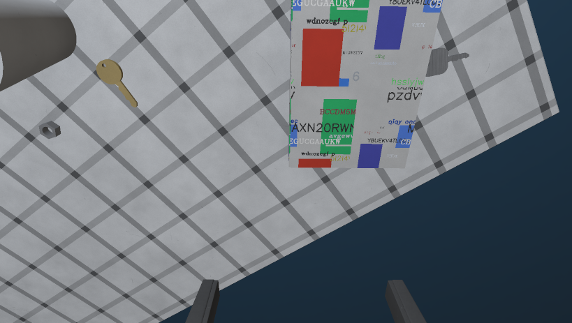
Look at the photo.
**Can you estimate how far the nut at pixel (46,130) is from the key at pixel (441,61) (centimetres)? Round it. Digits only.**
42

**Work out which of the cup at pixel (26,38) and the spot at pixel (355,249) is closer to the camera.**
cup at pixel (26,38)

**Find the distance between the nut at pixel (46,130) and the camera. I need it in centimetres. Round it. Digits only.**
33

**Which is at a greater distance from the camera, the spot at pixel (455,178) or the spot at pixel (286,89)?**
spot at pixel (455,178)

